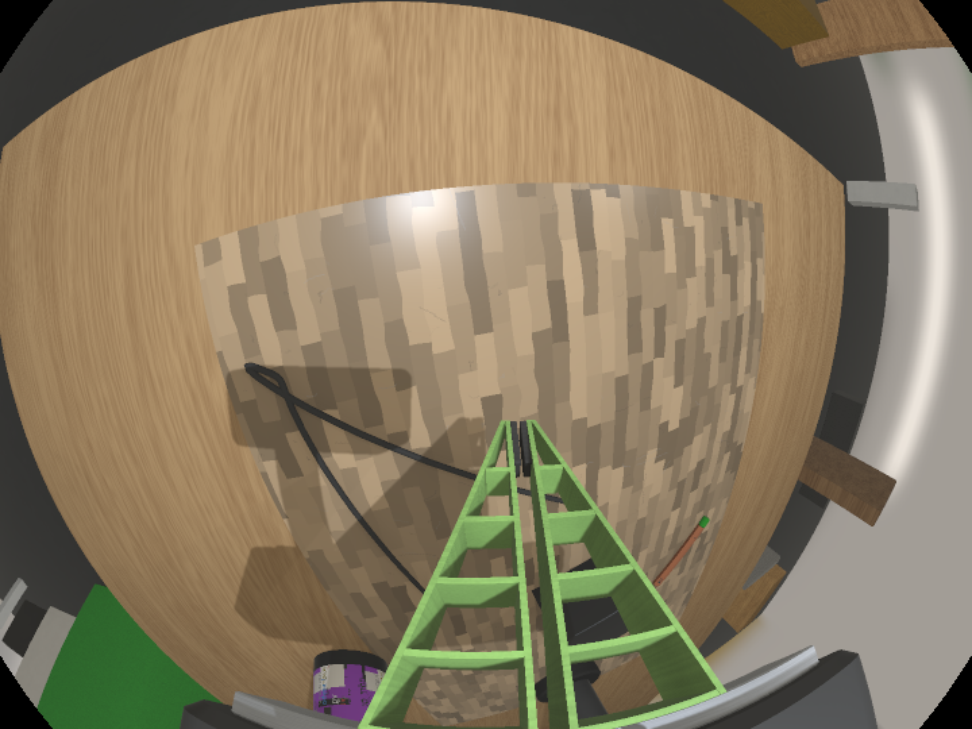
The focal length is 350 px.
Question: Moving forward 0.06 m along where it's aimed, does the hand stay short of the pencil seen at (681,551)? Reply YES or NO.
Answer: NO

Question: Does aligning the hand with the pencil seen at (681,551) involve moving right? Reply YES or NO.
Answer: YES

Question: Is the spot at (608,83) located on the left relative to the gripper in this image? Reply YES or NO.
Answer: NO

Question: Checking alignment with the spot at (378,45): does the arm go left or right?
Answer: left

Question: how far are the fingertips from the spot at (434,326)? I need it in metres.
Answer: 0.067 m

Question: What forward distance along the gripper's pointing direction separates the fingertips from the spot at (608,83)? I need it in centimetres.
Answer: 12.5 cm

